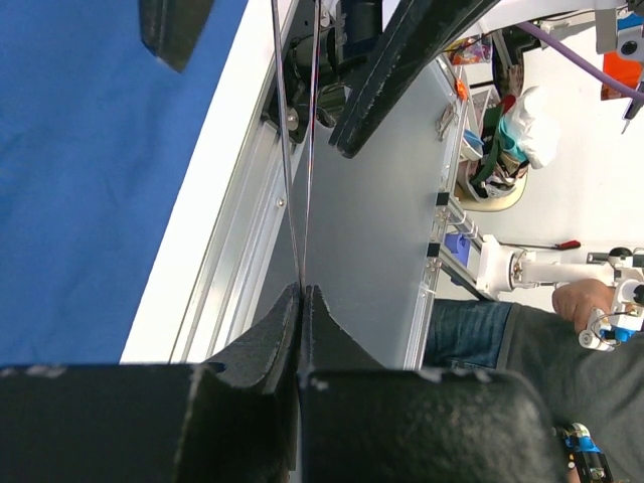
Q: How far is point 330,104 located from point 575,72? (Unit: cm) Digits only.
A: 260.2
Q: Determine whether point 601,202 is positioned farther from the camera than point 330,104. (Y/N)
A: Y.
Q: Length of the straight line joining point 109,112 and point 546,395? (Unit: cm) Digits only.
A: 100.9
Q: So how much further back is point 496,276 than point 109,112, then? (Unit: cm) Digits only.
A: 69.8
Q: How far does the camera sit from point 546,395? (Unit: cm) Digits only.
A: 89.8
